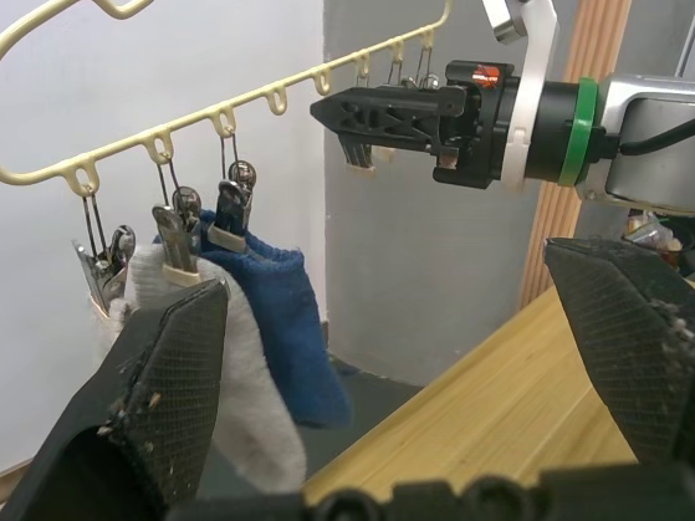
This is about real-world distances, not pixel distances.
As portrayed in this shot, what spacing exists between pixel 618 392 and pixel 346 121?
19.1cm

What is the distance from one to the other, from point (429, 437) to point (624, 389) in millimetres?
336

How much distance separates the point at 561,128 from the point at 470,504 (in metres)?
0.198

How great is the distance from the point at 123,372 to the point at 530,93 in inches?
8.04

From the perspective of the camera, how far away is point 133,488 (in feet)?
0.223

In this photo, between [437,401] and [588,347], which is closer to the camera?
[588,347]

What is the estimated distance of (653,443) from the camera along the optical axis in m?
0.072

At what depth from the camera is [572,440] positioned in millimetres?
392

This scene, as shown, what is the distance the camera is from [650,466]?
55 mm

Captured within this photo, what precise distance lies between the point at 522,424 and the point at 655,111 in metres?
0.282

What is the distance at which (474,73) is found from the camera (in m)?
0.222

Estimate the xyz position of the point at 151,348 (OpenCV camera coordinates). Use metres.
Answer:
(-0.029, 0.013, 0.072)

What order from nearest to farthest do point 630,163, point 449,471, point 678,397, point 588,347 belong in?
point 678,397 < point 588,347 < point 630,163 < point 449,471

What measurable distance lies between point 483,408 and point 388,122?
0.281 metres

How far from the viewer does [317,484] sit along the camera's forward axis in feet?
1.153

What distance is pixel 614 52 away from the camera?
0.474 meters

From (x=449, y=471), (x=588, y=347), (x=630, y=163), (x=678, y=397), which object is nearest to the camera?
(x=678, y=397)

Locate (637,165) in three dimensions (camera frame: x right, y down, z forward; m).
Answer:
(0.125, -0.041, 0.210)

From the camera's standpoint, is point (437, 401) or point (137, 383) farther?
point (437, 401)

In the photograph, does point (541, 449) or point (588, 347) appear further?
point (541, 449)

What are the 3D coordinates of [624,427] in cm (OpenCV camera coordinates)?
(4.5, 2.7, 8.0)

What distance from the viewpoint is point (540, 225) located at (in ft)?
1.833

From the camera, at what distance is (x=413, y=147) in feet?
0.776
